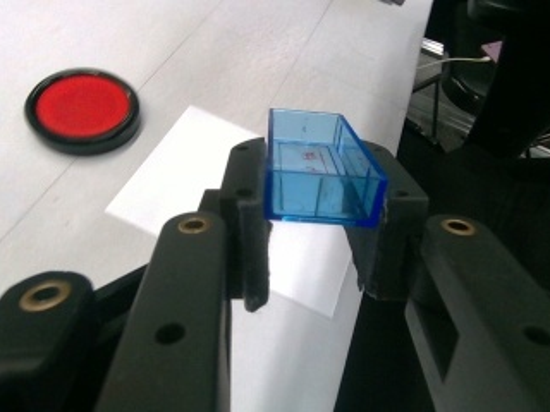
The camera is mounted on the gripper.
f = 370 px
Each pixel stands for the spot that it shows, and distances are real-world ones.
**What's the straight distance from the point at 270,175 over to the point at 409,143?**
322 millimeters.

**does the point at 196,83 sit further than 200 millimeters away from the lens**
Yes.

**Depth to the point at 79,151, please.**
236 millimeters.

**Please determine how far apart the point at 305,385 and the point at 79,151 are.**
194 millimeters.

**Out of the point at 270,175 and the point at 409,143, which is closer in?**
The point at 270,175.

